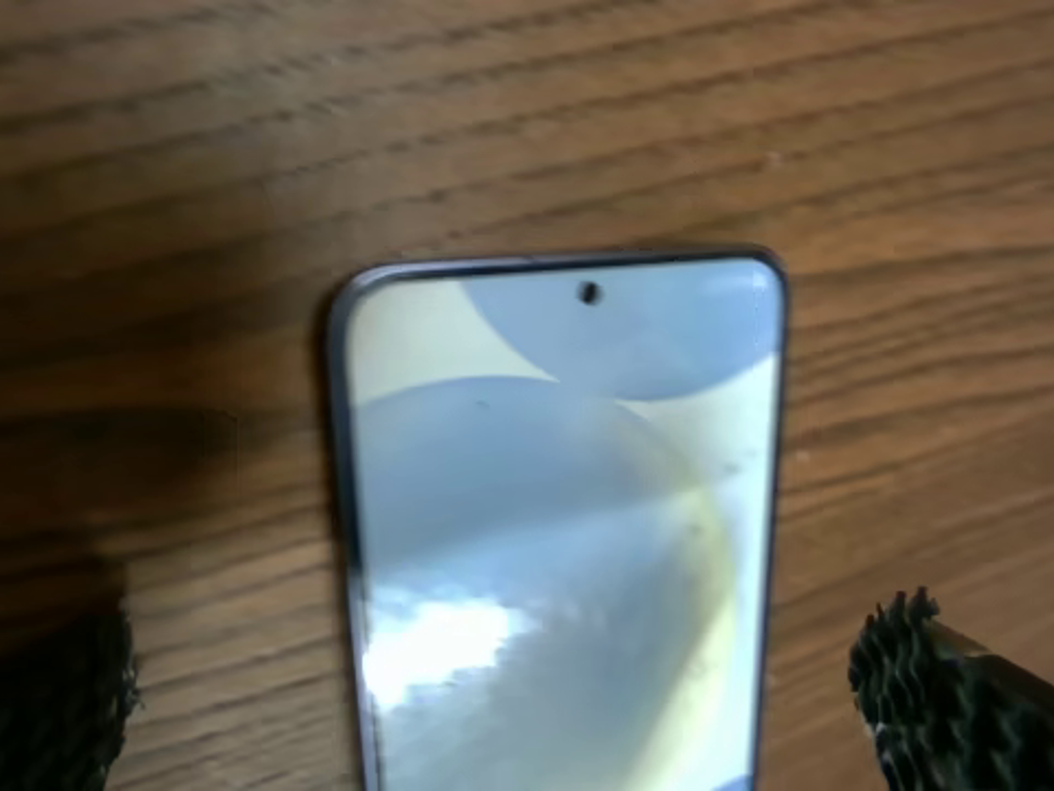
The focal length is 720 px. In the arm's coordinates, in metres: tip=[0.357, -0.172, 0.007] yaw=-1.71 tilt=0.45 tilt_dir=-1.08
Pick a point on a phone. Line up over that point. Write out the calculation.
Phone: pixel (556, 381)
Where the gripper would land: (437, 607)
Error right in the picture ≈ 0.018 m
Error up in the picture ≈ 0.033 m
Picture right, in the arm's axes = (cos(yaw), sin(yaw)) = (cos(-1.71), sin(-1.71)) = (-0.139, -0.990)
Picture up, in the arm's axes = (-sin(yaw), cos(yaw)) = (0.990, -0.139)
Move = error right × picture right + error up × picture up = 0.018 × (-0.139, -0.990) + 0.033 × (0.990, -0.139) = (0.030, -0.022) m
New position = tip + move = (0.357, -0.172) + (0.030, -0.022) = (0.387, -0.194) m
Distance to move = √(0.030² + (-0.022)²) = 0.037 m
Lined up before moving (within 0.02 m)? 0.037 ≥ 0.02, so no
